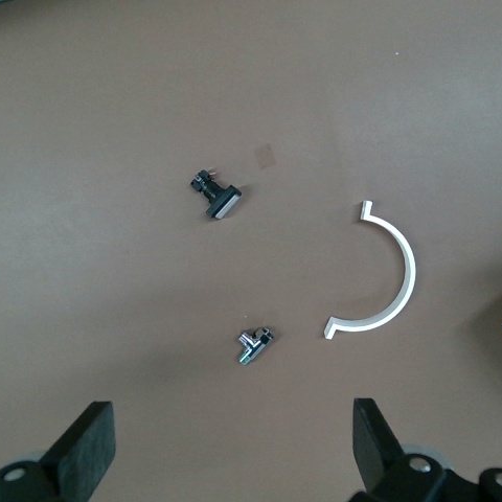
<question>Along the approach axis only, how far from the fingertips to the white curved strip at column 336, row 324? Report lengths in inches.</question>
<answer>approximately 15.3 inches</answer>
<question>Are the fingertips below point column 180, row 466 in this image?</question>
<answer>no</answer>
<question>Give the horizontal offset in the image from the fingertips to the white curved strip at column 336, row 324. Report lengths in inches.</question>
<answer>right by 4.4 inches</answer>
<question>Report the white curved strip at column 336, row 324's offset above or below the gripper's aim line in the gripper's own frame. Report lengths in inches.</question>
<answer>down by 2.6 inches</answer>
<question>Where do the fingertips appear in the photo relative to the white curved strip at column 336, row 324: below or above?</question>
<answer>below</answer>
